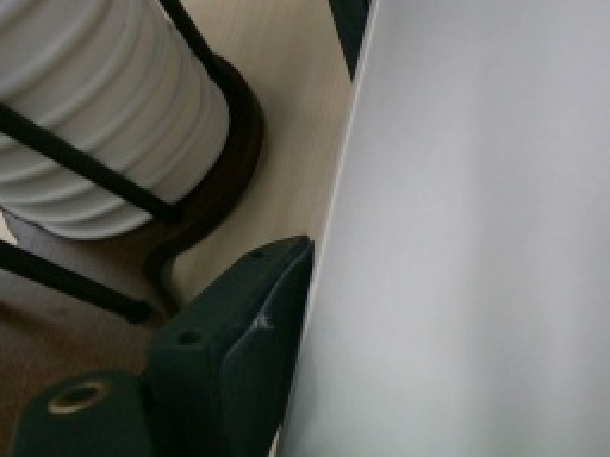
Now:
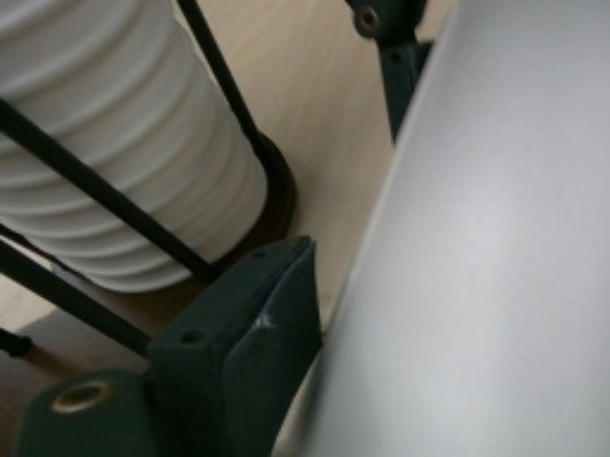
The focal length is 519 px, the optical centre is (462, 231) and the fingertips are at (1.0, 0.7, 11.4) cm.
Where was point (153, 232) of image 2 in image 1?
[99, 172]
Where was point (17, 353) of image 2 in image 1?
out of view
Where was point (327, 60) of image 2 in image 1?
out of view
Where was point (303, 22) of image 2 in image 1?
out of view
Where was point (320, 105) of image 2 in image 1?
[285, 22]
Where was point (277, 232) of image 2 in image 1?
[245, 164]
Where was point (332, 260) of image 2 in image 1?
[306, 194]
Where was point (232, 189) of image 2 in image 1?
[186, 119]
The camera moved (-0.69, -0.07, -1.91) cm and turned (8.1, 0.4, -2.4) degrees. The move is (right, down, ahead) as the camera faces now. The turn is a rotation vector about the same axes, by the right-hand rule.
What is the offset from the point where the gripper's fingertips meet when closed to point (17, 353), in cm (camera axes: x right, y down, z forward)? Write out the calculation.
Same point in image 1: out of view, so can't triangulate
Depth: about 19.7 cm
Right of the camera: about -17.1 cm
Down from the camera: about 4.7 cm
From the fingertips = (right, down, depth) - fingertips = (-17.1, 4.7, 19.7) - (1.0, 0.7, 11.4) = (-18.1, 4.0, 8.3) cm
Between the fingers? no
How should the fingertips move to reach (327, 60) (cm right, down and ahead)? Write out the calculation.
Same point in image 1: out of view, so can't triangulate
Depth: about 29.7 cm
Right of the camera = (x - centre x) * depth / focal length = (327 - 462) * 29.7 / 519 = -7.7 cm
Down from the camera = (y - centre y) * depth / focal length = (60 - 231) * 29.7 / 519 = -9.8 cm
From the fingertips = (right, down, depth) - fingertips = (-7.7, -9.8, 29.7) - (1.0, 0.7, 11.4) = (-8.7, -10.5, 18.3) cm
Between the fingers? no
